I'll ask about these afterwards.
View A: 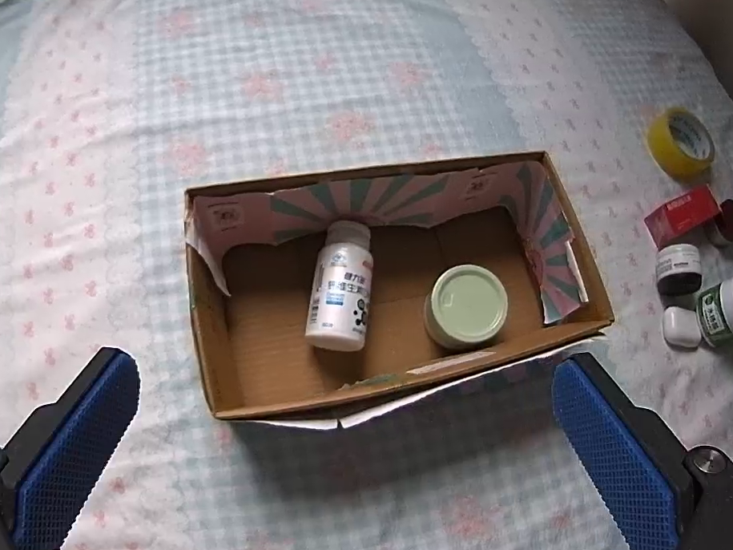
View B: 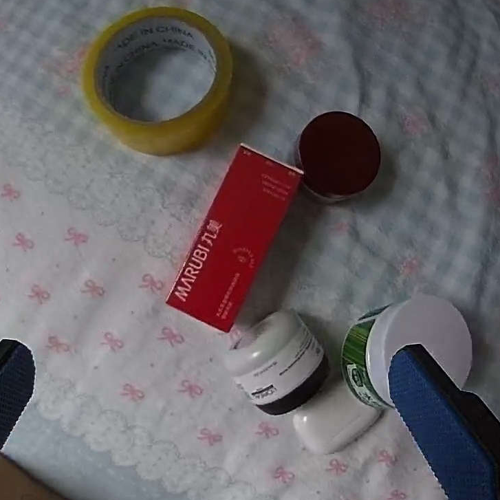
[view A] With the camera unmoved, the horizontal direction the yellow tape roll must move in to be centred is left.
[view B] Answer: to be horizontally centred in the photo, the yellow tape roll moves right.
